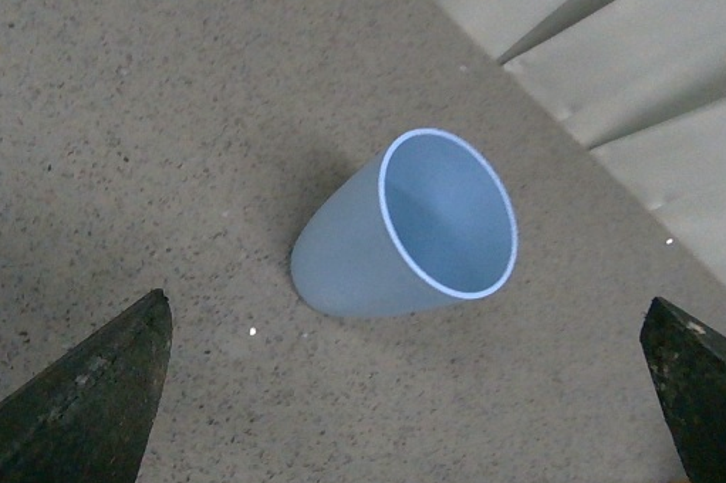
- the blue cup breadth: 71 millimeters.
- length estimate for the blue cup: 110 millimeters.
